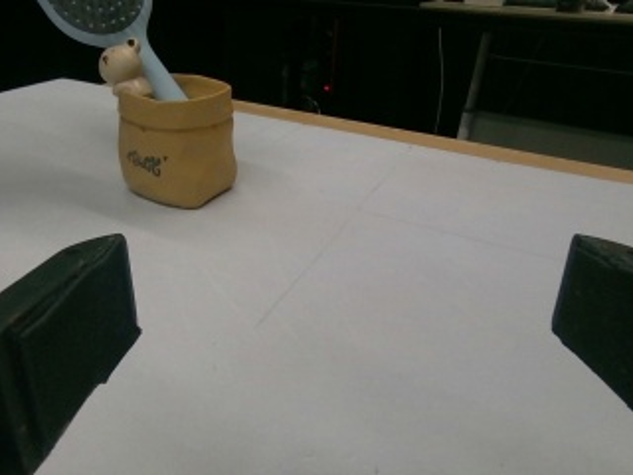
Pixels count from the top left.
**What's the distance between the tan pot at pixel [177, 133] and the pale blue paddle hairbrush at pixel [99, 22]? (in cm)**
Straight line: 9.0 cm.

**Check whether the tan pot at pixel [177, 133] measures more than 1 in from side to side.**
yes

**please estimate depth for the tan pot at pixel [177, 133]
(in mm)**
Looks like 276 mm.

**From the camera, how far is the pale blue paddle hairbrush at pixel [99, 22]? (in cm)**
Estimated at 27.8 cm.

